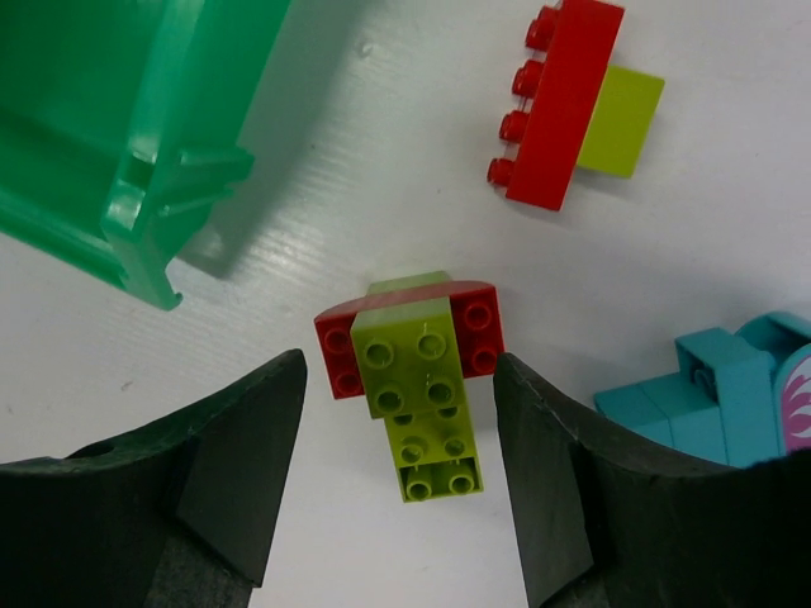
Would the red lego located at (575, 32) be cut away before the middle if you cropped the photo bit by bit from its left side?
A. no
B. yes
A
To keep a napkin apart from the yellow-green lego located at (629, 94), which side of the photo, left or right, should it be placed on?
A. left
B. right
A
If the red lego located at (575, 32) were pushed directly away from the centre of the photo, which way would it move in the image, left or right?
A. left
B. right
B
